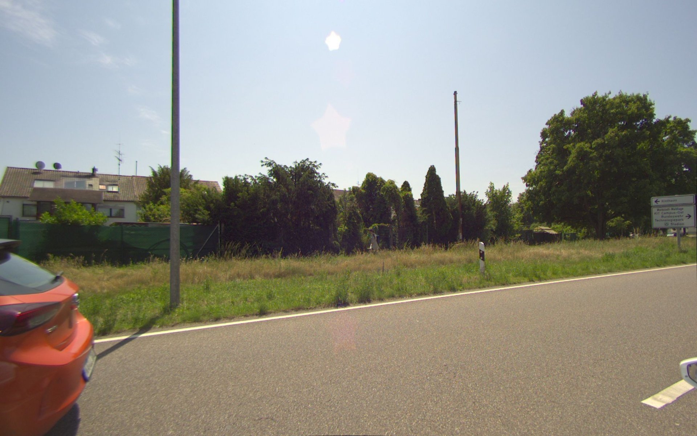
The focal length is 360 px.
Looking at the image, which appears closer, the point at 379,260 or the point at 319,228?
the point at 379,260

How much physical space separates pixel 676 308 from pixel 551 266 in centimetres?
481

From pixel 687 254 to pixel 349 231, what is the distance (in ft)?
51.5

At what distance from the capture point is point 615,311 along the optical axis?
6059 millimetres

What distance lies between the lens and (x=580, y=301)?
6.86 metres

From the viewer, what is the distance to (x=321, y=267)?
35.3 ft

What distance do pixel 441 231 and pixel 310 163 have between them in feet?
33.4

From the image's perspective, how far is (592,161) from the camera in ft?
109

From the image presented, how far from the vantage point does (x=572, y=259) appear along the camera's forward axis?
1420cm

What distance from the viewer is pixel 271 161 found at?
17870mm

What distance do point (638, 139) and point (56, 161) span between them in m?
64.2

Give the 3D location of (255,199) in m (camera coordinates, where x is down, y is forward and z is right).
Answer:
(-0.95, 16.86, -4.52)

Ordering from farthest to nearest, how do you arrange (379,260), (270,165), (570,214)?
(570,214)
(270,165)
(379,260)

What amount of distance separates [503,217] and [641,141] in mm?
22163

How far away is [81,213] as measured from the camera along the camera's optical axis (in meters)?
14.3

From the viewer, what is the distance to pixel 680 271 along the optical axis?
1120cm

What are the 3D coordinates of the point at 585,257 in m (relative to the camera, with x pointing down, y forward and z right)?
(1.48, 15.09, 9.87)

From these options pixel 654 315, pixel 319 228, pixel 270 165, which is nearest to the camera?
pixel 654 315

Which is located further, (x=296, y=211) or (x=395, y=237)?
(x=395, y=237)

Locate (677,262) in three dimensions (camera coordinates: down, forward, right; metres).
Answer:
(1.54, 13.61, 12.42)

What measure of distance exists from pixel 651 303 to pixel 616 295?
0.82 metres

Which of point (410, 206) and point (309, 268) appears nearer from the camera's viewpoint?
point (309, 268)

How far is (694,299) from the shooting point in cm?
704
